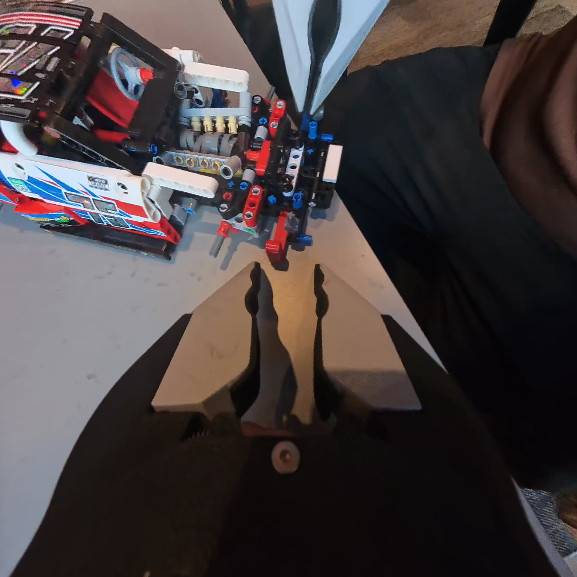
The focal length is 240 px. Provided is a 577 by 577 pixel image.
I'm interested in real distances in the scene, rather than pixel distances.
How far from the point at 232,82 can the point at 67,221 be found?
0.136m

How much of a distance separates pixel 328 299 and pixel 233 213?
8.1 centimetres

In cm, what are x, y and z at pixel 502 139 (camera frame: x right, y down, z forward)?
(22.0, -15.3, 24.9)

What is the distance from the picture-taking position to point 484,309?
0.774 feet

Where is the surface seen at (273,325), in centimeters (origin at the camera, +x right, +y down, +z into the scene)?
(-0.9, 2.3, 14.8)

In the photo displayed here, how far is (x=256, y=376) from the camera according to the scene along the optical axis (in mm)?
75

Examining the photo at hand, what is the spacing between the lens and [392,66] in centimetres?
29.8

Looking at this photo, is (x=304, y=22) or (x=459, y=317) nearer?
(x=304, y=22)

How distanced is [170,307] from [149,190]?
7.0cm

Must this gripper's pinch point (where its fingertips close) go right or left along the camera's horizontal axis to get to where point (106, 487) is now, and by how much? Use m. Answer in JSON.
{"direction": "left", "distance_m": 0.036}

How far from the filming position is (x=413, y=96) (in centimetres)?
28.0

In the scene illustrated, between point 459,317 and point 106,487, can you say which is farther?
point 459,317

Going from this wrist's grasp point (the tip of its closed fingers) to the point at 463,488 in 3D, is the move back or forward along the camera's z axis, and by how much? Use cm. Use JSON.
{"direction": "back", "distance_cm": 10.4}

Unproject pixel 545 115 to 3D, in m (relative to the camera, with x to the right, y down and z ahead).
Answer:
(0.225, -0.151, 0.212)

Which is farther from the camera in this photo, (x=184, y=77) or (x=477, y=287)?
(x=477, y=287)

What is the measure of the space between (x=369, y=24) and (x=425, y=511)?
0.579ft

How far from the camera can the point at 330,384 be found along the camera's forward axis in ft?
0.228

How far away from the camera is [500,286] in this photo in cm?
23.7

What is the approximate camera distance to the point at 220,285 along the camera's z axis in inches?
6.17

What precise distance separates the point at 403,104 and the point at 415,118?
0.025 meters

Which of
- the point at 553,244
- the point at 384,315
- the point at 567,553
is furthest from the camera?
the point at 567,553

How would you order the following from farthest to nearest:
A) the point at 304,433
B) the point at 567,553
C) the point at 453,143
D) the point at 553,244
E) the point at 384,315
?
the point at 567,553 → the point at 453,143 → the point at 553,244 → the point at 304,433 → the point at 384,315

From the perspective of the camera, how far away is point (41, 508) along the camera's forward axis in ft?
0.430

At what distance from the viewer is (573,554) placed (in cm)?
63.9

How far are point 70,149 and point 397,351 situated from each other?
0.629 ft

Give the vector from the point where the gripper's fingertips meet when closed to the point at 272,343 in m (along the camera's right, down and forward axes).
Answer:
(-0.009, 0.048, -0.007)

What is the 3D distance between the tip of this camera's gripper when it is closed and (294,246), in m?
0.015
